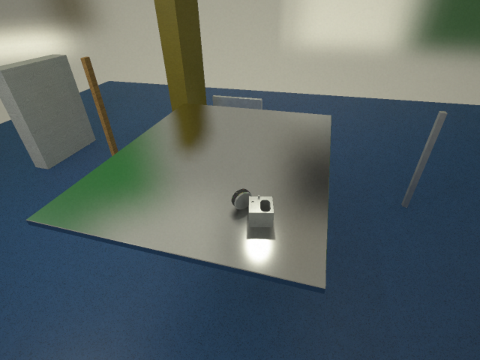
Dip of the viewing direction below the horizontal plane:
34 deg
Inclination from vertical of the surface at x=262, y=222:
0 deg
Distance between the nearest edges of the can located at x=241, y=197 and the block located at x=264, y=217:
1.4 cm
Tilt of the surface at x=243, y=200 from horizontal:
90 deg
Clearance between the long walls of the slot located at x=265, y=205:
3.8 cm
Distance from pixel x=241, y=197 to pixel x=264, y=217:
13.3 cm
